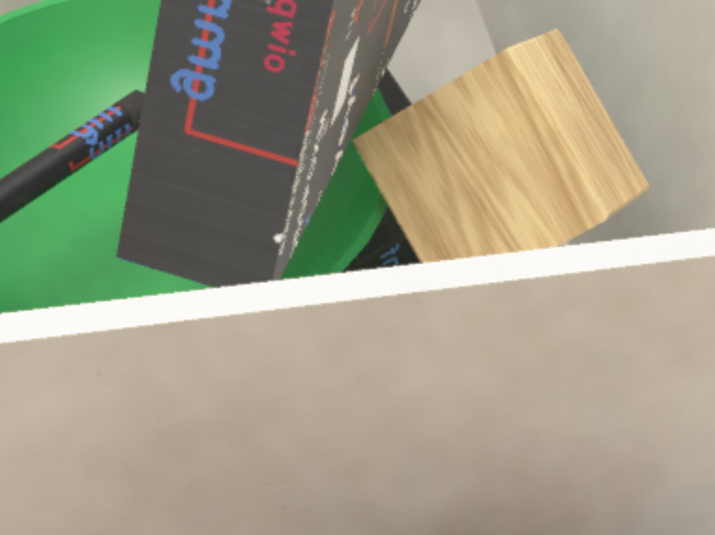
Prompt: Depth estimate for the point at [676, 126], please. Measure in centimeters. Roughly is fine. Reply in plain English.
Response: The point at [676, 126] appears at a camera distance of 71 cm.

Prompt: Please tell me the depth of the pen seen at [34, 178] as seen from the camera. Measure in centimeters. Roughly is fine. Reply in plain English.
Response: The pen seen at [34, 178] sits 60 cm from the camera.

Prompt: Give the depth of the block seen at [502, 158] relative to the camera. Measure in centimeters. Roughly is fine. Reply in plain English.
Response: Looking through the camera, the block seen at [502, 158] is about 61 cm away.

Prompt: Which is nearer to the camera, would you say: the point at [672, 23] or the point at [319, 526]? Reply in plain English.
Response: From the camera's viewpoint, the closer of the point at [672, 23] and the point at [319, 526] is the point at [319, 526].

Prompt: Find which of the point at [367, 141] and the point at [300, 105] lies farther from the camera. Reply in plain English.
Response: Between the point at [367, 141] and the point at [300, 105], the greater distance from the camera belongs to the point at [367, 141].

Prompt: So how far is the point at [672, 23] from the block seen at [502, 158]? Measure in centimeters. Roughly is fine. Reply in plain English.
Response: Between the point at [672, 23] and the block seen at [502, 158], the distance is 11 cm.

Prompt: From the camera, how far is the point at [671, 270]? Measure in centimeters. Roughly is fine. Reply in plain English.
Response: The distance from the camera to the point at [671, 270] is 52 cm.

